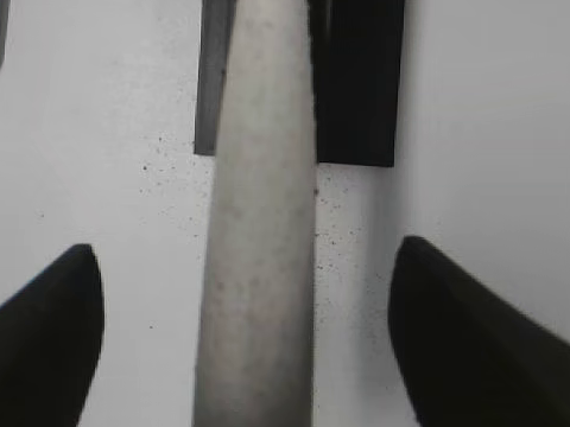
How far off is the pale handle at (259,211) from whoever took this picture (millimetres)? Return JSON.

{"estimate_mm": 84}

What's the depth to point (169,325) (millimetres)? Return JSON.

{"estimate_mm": 241}

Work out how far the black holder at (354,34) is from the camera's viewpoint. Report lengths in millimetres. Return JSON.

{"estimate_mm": 220}

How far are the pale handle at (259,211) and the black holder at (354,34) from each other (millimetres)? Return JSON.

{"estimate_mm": 155}

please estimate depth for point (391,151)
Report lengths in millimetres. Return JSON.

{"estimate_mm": 226}

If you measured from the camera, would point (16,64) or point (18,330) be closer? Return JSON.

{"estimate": "point (18,330)"}

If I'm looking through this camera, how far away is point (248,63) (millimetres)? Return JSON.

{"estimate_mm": 87}

